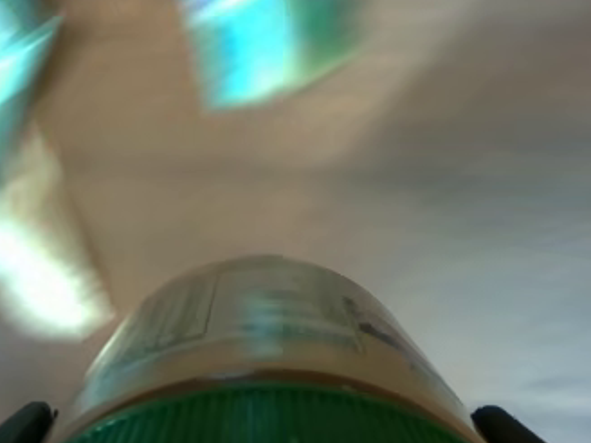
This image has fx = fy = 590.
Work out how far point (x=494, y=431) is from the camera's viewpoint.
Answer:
Close to 84 millimetres.
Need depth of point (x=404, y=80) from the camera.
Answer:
Roughly 210 millimetres from the viewpoint.
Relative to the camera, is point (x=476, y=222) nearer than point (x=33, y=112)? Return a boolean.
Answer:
True
